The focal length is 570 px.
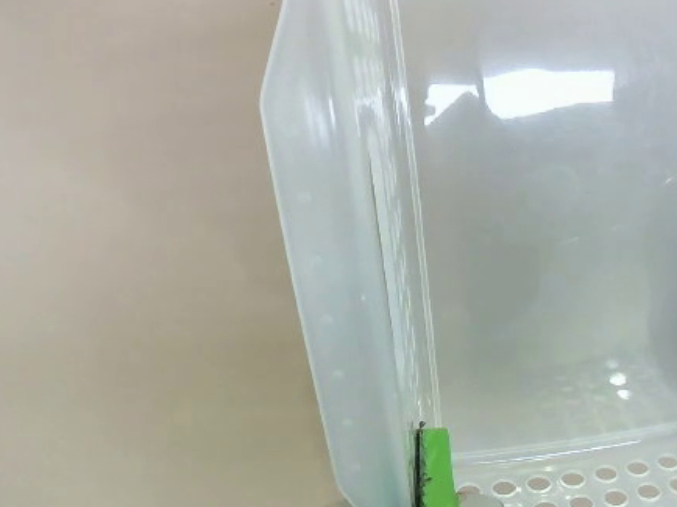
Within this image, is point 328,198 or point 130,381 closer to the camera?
point 328,198

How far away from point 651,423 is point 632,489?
2.8 cm

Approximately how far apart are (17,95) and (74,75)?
2.9 cm

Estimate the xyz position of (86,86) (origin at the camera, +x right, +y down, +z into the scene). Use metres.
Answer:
(-0.091, -0.060, 0.184)

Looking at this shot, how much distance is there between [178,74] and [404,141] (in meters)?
0.078

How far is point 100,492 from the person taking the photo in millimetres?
252

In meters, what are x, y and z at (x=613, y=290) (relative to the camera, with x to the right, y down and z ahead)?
(0.093, 0.012, 0.176)

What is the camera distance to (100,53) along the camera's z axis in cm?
17.9

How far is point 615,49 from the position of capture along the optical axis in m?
0.153

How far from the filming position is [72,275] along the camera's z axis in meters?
0.211

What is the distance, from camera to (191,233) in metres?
0.195

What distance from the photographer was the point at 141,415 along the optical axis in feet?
0.748

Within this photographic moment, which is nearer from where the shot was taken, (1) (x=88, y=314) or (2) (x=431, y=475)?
(2) (x=431, y=475)

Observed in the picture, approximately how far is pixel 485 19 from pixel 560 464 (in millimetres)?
159

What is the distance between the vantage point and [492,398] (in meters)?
0.195

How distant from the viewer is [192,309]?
0.205 m

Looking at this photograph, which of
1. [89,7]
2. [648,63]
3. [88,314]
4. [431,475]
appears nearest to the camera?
[431,475]

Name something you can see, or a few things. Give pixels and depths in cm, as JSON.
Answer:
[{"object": "white lattice basket", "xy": [345, 225], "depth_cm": 8.7}]
